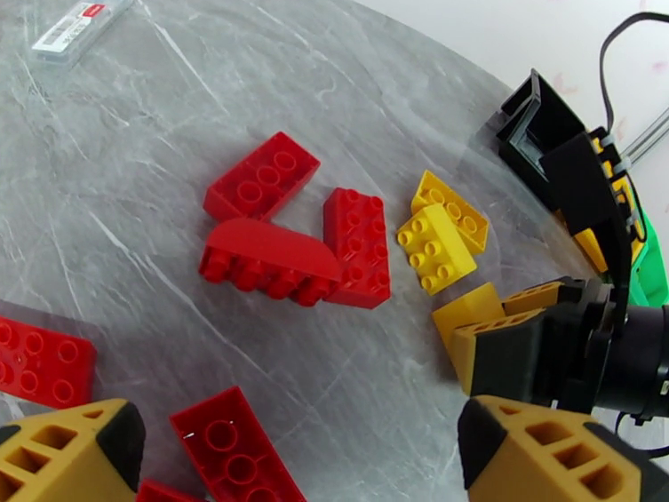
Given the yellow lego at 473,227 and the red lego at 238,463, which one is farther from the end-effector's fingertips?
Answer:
yellow lego
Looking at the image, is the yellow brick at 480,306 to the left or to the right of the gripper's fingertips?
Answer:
right
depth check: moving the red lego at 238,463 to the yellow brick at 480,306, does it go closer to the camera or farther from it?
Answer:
farther
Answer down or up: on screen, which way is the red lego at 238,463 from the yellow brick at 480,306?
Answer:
down
